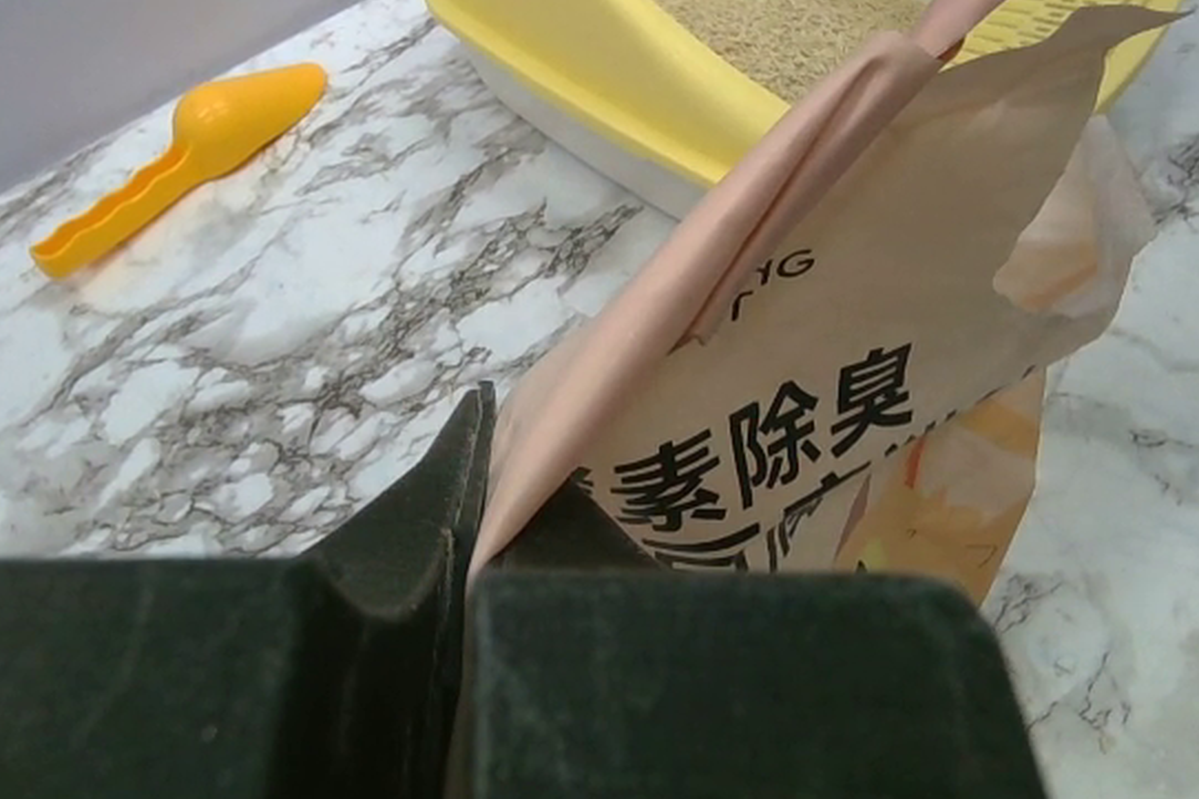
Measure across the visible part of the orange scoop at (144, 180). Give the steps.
Physical size ≈ 21.9 cm
Opposite edges: (36, 260), (301, 64)
Size in the image = sqrt((301 - 36)^2 + (260 - 64)^2) = 330 px
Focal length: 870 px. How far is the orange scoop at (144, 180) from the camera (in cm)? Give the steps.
Distance = focal length * physical size / size in the image = 870 * 21.9 / 330 = 57.7 cm
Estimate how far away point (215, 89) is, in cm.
57.0
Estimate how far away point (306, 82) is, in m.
0.609
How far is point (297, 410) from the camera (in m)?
0.450
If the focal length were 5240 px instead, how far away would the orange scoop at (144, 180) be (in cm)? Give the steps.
Distance = focal length * physical size / size in the image = 5240 * 21.9 / 330 = 347.7 cm
